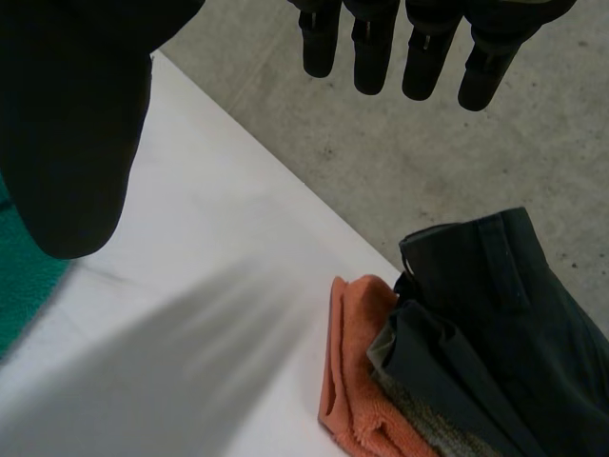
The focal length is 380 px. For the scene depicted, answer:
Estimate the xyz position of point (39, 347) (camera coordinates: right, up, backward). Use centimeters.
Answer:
(-13.1, -6.2, -18.6)

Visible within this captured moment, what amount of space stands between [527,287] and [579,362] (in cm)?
5.3

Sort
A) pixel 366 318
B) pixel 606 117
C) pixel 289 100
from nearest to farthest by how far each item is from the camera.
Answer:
pixel 366 318, pixel 606 117, pixel 289 100

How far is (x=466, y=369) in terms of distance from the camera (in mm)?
216

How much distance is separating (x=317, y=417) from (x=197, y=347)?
0.10 m

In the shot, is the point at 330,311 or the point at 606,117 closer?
the point at 330,311

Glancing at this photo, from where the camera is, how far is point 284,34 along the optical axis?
0.68 m

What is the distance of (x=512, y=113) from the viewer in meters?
0.59

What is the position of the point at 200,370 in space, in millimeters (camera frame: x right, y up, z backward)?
(-64, -93, -239)

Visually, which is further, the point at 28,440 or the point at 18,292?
the point at 18,292

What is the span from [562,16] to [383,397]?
61.0 cm

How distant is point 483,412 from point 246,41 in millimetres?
696

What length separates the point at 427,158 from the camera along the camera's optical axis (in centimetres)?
64.4

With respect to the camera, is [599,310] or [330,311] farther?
[599,310]

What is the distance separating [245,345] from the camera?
282 mm

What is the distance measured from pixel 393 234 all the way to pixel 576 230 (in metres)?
0.29

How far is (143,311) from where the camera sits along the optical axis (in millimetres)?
244

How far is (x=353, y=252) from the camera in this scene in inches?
23.78

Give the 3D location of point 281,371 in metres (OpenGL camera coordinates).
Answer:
(-0.015, -0.112, -0.285)

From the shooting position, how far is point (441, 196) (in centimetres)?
65.0

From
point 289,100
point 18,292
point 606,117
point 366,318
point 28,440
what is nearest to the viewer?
point 28,440

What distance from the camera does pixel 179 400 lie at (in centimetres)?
21.5

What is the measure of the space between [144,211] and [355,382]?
222 millimetres
